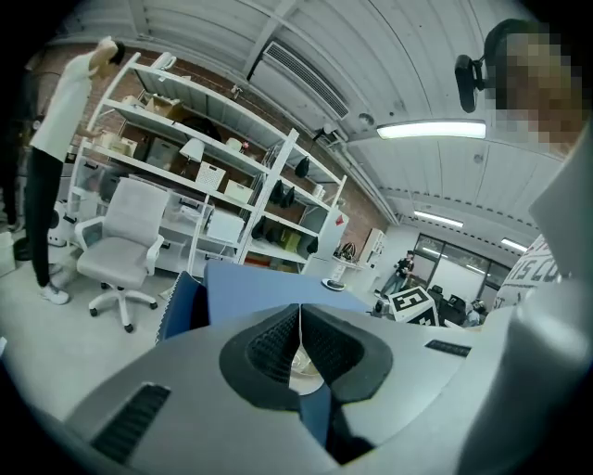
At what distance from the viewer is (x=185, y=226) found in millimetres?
1095

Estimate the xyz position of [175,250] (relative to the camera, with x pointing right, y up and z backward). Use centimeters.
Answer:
(-115.5, -13.3, -108.1)

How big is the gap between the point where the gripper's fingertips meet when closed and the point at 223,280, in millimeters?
399

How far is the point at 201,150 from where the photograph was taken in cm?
99.6

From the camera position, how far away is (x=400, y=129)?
3.594ft

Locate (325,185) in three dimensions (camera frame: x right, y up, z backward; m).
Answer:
(0.545, 0.985, -2.588)

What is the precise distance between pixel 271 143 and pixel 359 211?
276.2 cm

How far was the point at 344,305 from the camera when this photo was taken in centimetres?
61.9

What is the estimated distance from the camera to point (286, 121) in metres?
1.813

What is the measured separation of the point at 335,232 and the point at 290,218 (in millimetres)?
785

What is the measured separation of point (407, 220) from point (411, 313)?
5.461 m

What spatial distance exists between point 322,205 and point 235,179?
48.52 inches

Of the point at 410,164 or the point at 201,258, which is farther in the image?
the point at 410,164

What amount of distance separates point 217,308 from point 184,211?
1.201 metres

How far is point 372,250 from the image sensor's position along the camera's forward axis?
156.83 inches

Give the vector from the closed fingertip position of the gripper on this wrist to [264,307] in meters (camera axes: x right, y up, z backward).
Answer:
(-0.106, -0.159, -0.274)

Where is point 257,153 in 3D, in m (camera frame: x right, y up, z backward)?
(-0.560, 1.148, -1.745)

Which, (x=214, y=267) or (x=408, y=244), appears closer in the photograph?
(x=214, y=267)

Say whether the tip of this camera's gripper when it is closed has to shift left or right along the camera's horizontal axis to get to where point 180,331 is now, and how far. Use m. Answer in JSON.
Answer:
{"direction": "left", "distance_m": 0.239}

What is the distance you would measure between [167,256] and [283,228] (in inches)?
63.63

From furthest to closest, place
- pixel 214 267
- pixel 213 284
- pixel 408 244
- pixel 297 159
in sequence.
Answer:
pixel 408 244 > pixel 297 159 > pixel 214 267 > pixel 213 284

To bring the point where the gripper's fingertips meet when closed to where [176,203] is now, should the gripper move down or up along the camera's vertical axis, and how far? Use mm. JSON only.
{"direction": "up", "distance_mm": 337}

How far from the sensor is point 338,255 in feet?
9.650

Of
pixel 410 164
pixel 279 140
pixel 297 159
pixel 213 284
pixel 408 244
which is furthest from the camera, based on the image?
pixel 408 244

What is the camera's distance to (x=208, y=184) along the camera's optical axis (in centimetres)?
115.8

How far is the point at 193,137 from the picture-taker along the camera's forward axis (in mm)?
901

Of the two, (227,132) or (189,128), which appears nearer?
(189,128)
